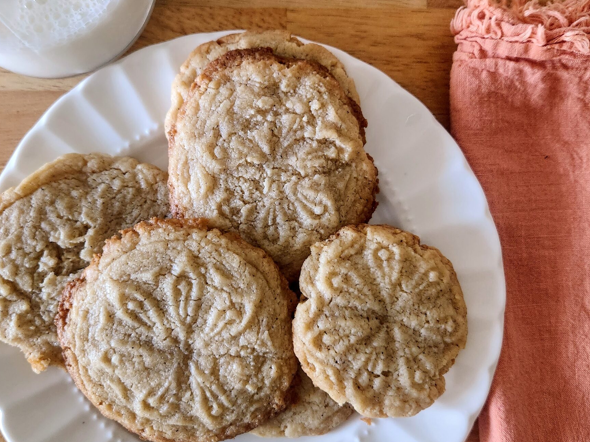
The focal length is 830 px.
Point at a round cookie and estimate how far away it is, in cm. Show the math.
Pixel: (180, 332)
Edge pixels: (65, 290), (292, 376)
Apparent size = √((292 − 65)² + (376 − 290)²) = 243 px
Physical size ≈ 8.5 cm
Depth = focal length × physical size ÷ apparent size = 830 × 8.5 ÷ 243 = 29.0 cm
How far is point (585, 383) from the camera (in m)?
0.336
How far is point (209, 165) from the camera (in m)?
0.295
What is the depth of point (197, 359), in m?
0.291
